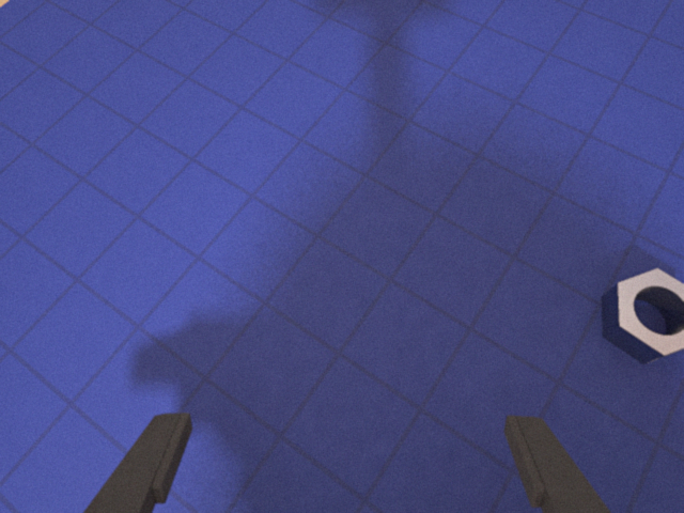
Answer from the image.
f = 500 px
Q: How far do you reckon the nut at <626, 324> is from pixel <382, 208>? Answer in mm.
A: 93
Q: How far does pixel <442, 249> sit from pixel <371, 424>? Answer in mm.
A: 69
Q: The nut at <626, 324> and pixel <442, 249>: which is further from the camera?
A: pixel <442, 249>
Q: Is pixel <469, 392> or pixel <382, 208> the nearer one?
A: pixel <469, 392>
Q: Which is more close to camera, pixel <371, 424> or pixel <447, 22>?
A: pixel <371, 424>
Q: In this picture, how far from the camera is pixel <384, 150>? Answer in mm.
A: 210
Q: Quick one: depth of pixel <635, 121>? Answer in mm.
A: 209
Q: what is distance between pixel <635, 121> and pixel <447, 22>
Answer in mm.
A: 95
